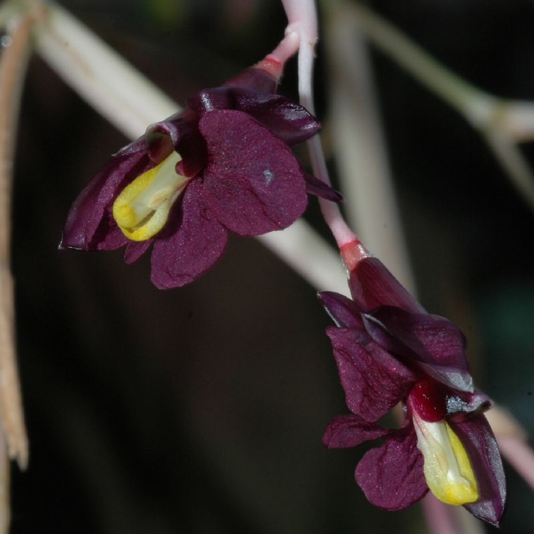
Query: How far does the glossy purple petal at column 250, row 175 lie from the point of view of this shot?
Result: 7.8 cm
Query: The deep red flower part at column 200, row 180 from the glossy purple petal at column 250, row 175, distance?
Result: 0.6 cm
Query: Say whether the flower cluster at column 424, row 392 is located less than 4 cm from the camera that shot this. Answer yes or no.
Result: No
Query: How far from the camera would you say the deep red flower part at column 200, row 180 is?
Result: 8.2 cm
